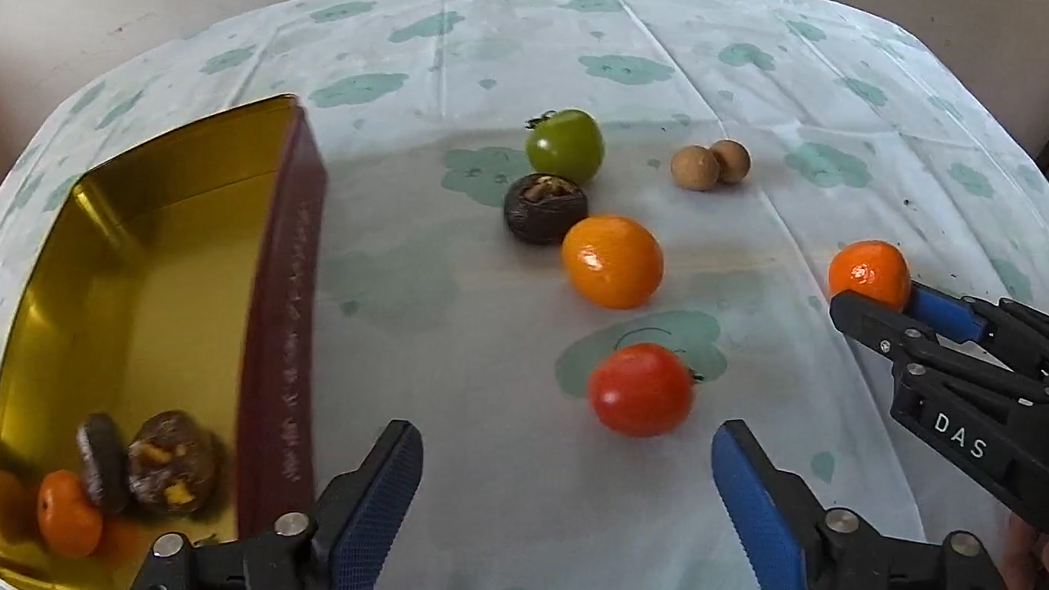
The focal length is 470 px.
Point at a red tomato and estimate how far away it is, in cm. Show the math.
Pixel: (639, 388)
Edge pixels: (606, 426), (679, 357)
Apparent span = √((679 − 606)² + (426 − 357)²) = 100 px
Actual span ≈ 3.1 cm
Distance = focal length × actual span / apparent span = 470 × 3.1 / 100 = 14.6 cm
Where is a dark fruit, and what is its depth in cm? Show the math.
Pixel: (547, 208)
Edge pixels: (539, 246), (550, 176)
Apparent span = √((550 − 539)² + (246 − 176)²) = 71 px
Actual span ≈ 3.0 cm
Distance = focal length × actual span / apparent span = 470 × 3.0 / 71 = 19.9 cm
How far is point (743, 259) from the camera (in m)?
0.21
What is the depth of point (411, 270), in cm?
19.0
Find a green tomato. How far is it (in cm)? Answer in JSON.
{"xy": [566, 143], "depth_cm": 20.3}
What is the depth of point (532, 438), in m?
0.15
